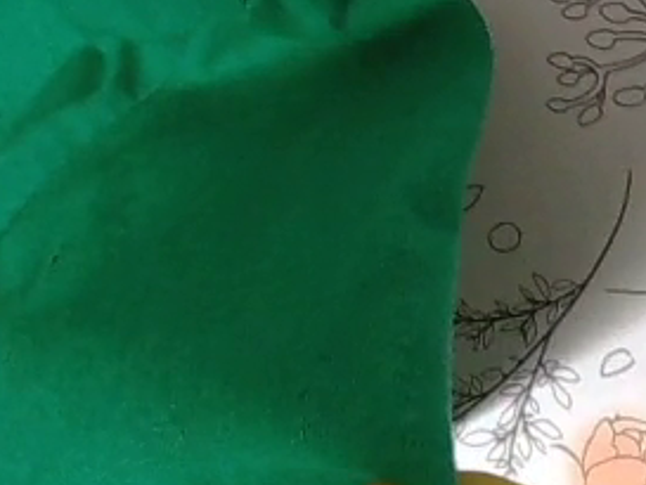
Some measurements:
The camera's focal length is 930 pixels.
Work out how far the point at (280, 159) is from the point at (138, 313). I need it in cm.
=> Around 3.7 cm, point to point.
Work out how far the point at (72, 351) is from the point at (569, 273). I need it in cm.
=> Around 9.3 cm, point to point.
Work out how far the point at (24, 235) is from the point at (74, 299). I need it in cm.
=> Around 2.7 cm, point to point.
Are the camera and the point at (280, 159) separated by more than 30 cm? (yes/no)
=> No
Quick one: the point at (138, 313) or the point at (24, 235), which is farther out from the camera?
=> Looks like the point at (24, 235).
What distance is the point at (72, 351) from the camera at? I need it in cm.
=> 17.9 cm, roughly.
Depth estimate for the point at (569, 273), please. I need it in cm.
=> Roughly 16.6 cm.
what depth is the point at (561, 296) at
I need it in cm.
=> I'd say 16.7 cm.
